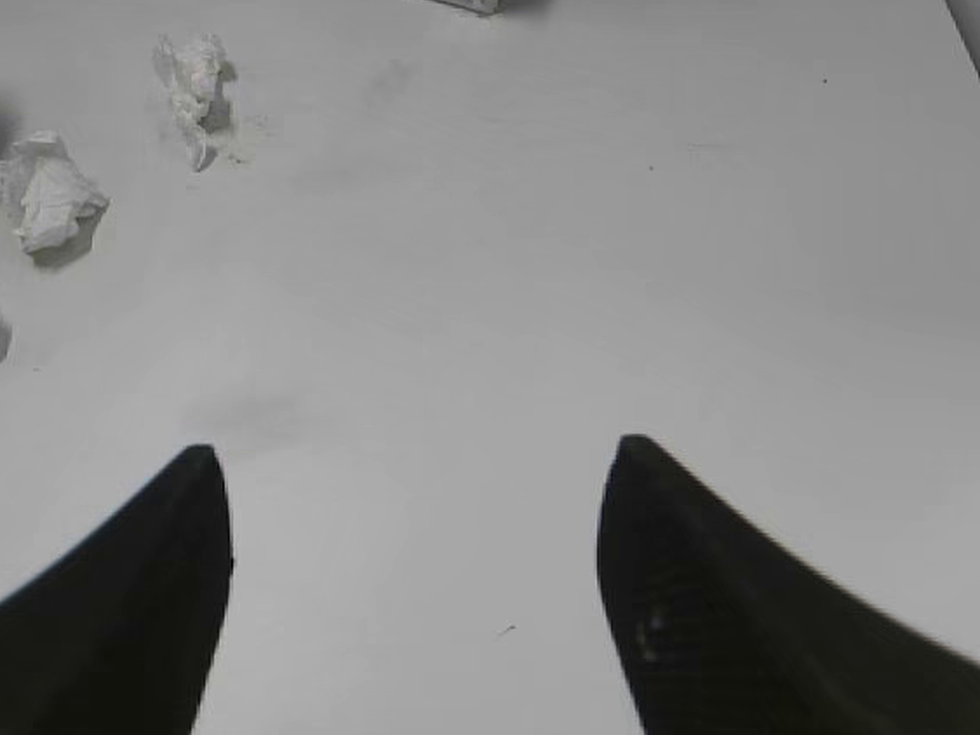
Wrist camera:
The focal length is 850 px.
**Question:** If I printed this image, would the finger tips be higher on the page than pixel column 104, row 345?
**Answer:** no

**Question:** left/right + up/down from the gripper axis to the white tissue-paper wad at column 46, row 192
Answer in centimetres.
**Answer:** 17.9 cm left, then 3.9 cm down

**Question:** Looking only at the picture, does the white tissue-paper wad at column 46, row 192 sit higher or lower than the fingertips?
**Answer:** higher

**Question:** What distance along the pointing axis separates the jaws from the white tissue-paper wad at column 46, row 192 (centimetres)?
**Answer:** 32.3 cm

